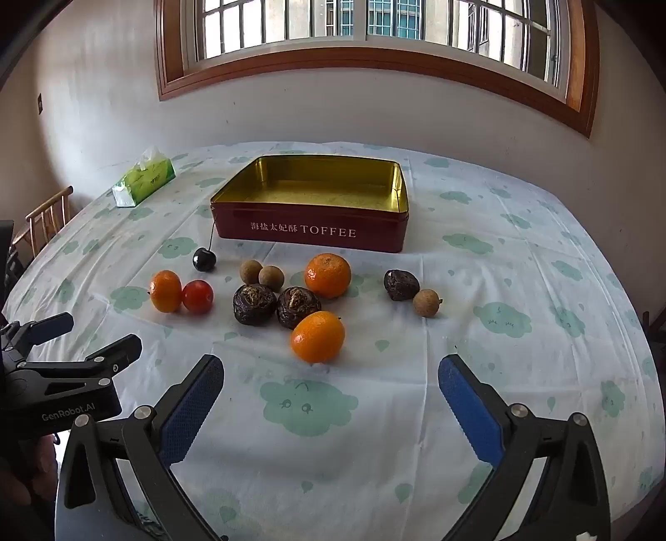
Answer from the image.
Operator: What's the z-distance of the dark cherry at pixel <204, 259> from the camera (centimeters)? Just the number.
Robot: 25.2
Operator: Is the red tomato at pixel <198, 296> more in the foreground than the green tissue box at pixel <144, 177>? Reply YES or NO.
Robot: YES
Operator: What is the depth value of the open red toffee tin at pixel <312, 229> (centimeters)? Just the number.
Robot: 27.6
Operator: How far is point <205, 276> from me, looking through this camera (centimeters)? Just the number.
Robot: 25.7
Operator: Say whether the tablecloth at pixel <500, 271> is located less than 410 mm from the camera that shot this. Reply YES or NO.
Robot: YES
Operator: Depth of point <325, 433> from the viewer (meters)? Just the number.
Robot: 0.151
